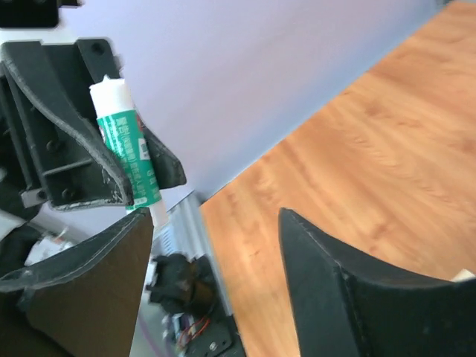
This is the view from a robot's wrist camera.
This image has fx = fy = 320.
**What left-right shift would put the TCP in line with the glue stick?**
Left 4 centimeters.

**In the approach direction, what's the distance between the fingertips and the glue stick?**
4 centimeters.

